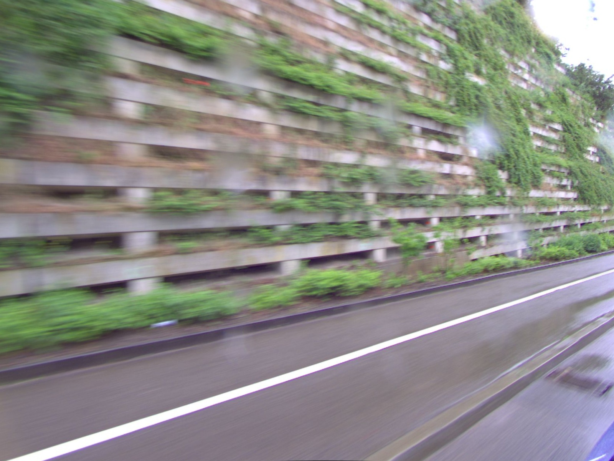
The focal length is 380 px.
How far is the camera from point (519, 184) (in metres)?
13.2

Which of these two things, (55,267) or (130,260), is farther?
(130,260)

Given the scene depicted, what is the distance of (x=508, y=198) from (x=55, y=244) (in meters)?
12.4

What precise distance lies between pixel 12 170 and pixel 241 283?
310 cm

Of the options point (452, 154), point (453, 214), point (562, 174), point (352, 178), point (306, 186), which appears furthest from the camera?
point (562, 174)

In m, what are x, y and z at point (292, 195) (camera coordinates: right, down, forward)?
(-0.27, -0.64, 7.27)

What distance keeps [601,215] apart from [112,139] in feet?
74.1

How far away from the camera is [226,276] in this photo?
6135mm

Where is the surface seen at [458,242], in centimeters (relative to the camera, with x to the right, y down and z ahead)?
(359, 29, 888)

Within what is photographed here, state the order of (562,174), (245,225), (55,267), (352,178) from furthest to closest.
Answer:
(562,174), (352,178), (245,225), (55,267)

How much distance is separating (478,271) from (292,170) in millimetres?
5224

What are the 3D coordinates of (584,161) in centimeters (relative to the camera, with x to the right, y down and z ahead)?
(1380, -330, 1825)

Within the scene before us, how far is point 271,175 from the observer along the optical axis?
667 cm

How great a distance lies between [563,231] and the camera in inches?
592

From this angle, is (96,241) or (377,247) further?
(377,247)

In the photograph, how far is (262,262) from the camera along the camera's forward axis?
6.53m

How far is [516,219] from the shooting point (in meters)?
12.6

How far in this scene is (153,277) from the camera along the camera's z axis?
527cm

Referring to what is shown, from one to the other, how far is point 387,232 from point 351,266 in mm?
1430

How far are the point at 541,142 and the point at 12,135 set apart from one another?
61.2ft

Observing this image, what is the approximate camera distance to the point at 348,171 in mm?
7681

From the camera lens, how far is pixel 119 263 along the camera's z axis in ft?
16.2

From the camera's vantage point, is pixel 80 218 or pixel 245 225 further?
pixel 245 225
